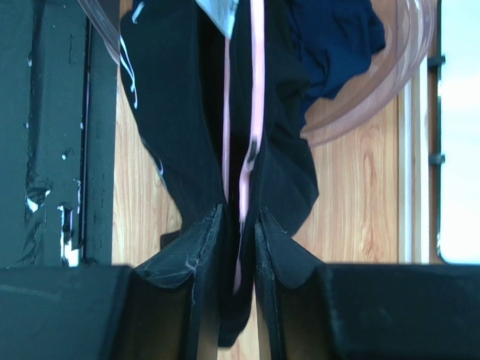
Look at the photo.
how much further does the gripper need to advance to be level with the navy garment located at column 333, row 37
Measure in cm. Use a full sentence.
The remaining forward travel before the fingers are even with the navy garment located at column 333, row 37 is 34.3 centimeters.
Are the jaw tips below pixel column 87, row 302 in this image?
No.
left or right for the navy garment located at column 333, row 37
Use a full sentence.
Measured against the claw, the navy garment located at column 333, row 37 lies right.
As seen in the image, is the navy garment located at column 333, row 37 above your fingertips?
Yes.
